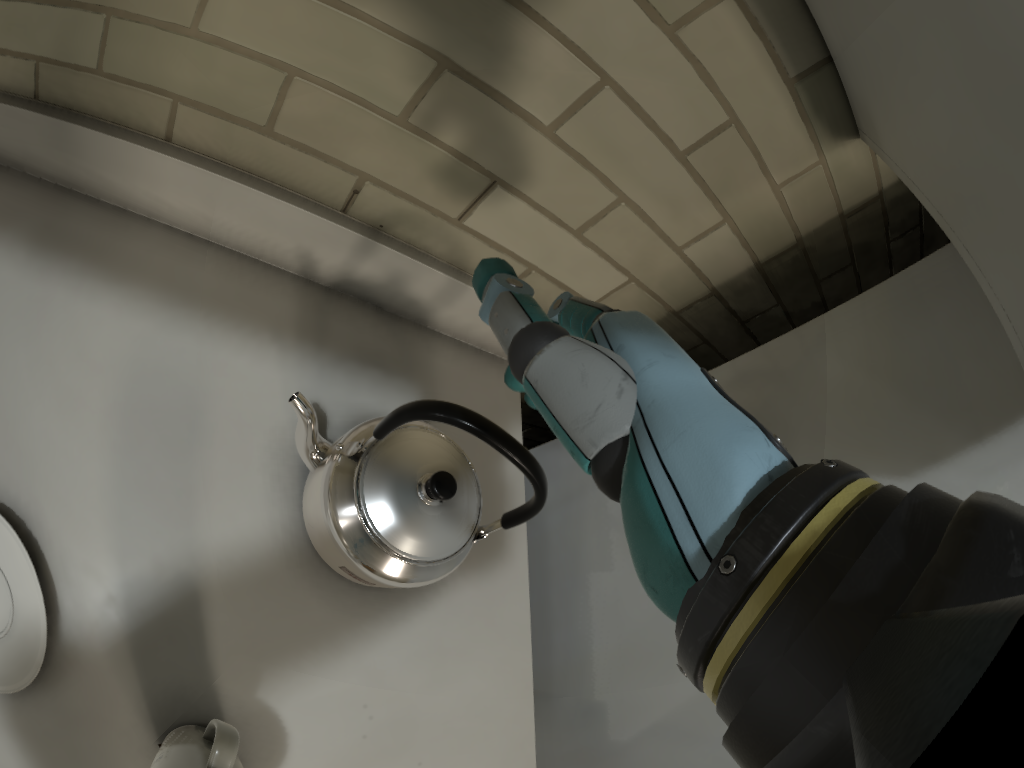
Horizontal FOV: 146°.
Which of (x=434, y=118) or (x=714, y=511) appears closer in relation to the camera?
(x=714, y=511)

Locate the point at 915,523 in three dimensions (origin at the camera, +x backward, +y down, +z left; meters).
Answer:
(-0.035, 0.020, -0.059)

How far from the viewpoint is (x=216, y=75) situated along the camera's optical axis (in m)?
0.195

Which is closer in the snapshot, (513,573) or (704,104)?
(704,104)

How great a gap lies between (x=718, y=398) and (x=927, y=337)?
382 millimetres

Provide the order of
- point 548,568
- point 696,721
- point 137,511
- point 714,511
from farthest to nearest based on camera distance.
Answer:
point 548,568, point 696,721, point 137,511, point 714,511

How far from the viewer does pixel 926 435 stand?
0.727 ft

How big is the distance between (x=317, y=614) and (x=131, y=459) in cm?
20.7

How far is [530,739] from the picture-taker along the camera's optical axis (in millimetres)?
338

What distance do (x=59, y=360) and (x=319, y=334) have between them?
280 mm

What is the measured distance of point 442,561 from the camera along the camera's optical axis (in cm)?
27.9

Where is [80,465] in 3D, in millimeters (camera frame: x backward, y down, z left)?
(-181, 65, 346)

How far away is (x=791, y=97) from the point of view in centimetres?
22.9

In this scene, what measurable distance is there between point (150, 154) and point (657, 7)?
449mm

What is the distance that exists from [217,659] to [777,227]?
692 millimetres

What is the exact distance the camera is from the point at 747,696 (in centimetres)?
4.2

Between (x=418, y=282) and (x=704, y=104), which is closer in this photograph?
(x=704, y=104)

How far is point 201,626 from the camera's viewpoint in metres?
0.207

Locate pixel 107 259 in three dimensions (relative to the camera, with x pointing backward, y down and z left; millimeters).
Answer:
(-238, -123, 401)

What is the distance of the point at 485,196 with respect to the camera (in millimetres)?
352

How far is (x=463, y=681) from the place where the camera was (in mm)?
331

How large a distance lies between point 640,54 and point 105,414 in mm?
519

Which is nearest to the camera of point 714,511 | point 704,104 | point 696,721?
point 714,511
